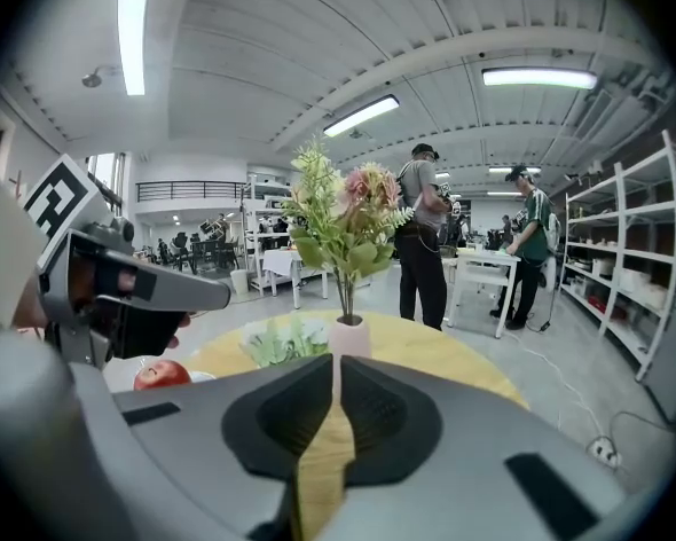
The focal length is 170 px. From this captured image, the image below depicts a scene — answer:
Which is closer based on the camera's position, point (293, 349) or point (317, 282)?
point (293, 349)

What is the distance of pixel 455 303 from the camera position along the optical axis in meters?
1.574

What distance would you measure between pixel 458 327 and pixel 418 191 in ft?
4.709

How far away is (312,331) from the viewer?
241mm

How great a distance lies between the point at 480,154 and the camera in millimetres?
2873

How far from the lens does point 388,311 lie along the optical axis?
6.920ft

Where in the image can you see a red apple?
(160, 375)

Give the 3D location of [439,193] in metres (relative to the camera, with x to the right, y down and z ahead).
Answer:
(0.747, -0.573, 1.115)

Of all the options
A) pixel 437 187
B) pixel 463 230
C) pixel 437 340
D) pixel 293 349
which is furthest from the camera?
pixel 463 230

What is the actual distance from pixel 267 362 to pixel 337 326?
131 mm

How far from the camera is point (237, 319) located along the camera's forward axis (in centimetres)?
197.8

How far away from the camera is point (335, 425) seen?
18.2 cm

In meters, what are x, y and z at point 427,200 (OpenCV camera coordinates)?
(0.644, -0.507, 1.116)

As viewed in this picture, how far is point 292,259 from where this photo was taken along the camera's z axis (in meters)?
2.061

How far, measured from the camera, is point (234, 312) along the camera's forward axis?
7.059 feet

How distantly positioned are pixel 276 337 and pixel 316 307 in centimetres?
207.8

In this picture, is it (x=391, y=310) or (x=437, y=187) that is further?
(x=391, y=310)

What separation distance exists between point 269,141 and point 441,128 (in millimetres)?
3214

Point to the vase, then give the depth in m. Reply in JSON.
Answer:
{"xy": [350, 338], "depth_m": 0.185}
